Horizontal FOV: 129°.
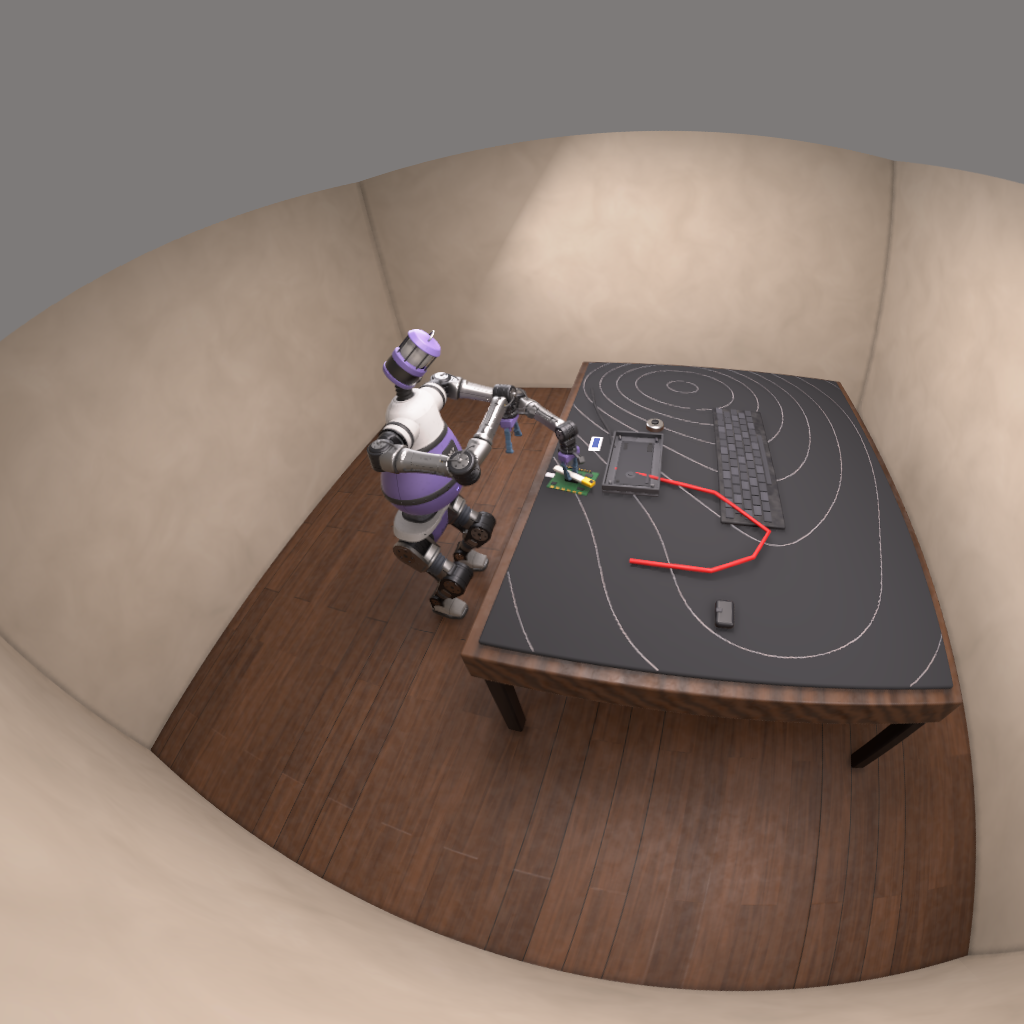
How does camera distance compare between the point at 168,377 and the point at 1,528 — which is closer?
the point at 1,528

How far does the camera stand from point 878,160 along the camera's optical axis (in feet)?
5.687

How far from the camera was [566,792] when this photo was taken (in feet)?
5.209

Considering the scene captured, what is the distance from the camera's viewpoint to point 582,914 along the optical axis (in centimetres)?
119.4

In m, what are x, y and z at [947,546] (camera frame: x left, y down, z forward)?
(-2.470, 0.196, 1.719)

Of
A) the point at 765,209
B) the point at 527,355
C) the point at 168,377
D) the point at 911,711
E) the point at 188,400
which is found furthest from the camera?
the point at 527,355

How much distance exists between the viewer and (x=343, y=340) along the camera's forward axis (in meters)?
3.354

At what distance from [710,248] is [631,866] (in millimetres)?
3748

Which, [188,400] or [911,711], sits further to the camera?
[188,400]

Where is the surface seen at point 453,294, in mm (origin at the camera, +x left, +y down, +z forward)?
(517, -1923, 3671)

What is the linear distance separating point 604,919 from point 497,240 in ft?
13.953

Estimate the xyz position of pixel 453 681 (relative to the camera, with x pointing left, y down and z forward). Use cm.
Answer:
(28.1, 81.5, 206.3)

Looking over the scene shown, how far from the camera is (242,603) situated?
264.4 cm

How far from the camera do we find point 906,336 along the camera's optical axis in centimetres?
214.0

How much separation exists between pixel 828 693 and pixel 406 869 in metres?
1.678

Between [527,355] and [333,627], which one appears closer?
[333,627]

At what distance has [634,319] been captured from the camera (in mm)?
3364

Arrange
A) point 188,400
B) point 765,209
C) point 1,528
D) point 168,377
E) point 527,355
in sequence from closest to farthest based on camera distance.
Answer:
point 1,528 → point 168,377 → point 188,400 → point 765,209 → point 527,355

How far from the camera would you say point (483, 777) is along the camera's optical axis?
168.7cm

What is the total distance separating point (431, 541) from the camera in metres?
2.085

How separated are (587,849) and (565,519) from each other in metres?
1.316

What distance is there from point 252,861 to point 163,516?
187.4 centimetres

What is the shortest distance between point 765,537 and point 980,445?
1586mm
